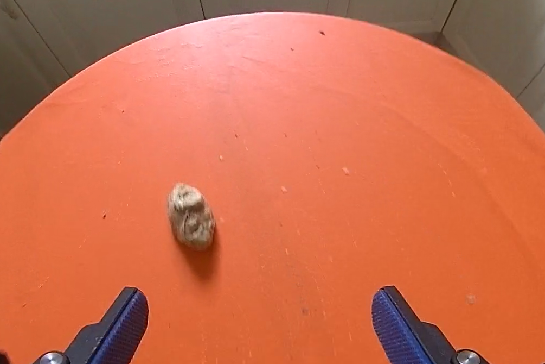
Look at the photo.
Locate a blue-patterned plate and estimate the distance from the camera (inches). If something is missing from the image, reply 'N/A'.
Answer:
N/A
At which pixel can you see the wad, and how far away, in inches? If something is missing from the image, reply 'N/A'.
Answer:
(192, 217), 6.8 inches
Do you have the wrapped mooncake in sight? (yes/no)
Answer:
No
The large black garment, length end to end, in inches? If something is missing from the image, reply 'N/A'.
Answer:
N/A
